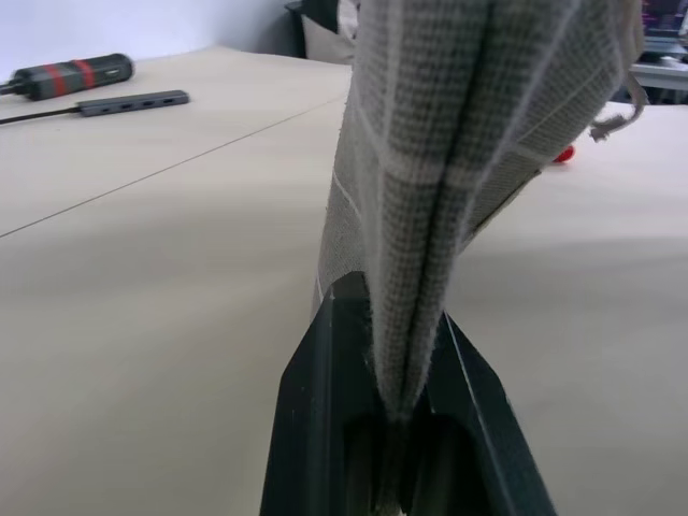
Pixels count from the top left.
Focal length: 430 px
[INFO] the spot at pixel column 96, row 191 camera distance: 28.1 cm.
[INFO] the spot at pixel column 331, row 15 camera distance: 79.7 cm.
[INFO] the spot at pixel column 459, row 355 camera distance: 6.7 cm.
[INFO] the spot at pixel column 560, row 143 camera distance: 8.9 cm.
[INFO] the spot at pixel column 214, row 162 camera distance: 32.8 cm.
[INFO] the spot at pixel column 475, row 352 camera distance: 6.8 cm.
